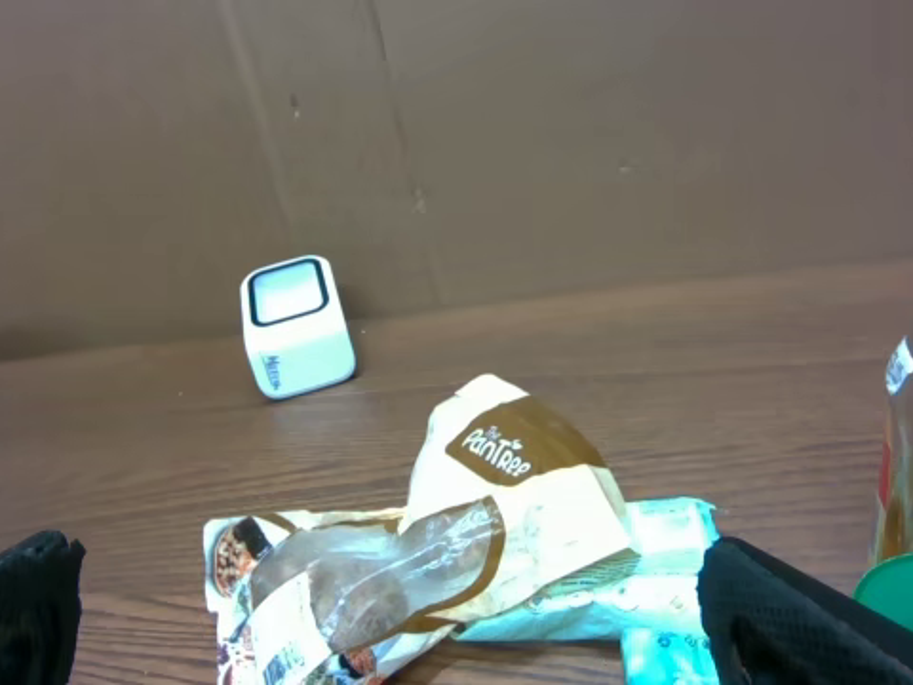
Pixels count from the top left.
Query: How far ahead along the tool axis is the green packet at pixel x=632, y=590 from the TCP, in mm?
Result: 125 millimeters
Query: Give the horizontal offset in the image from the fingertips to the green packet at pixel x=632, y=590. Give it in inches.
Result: right by 3.8 inches
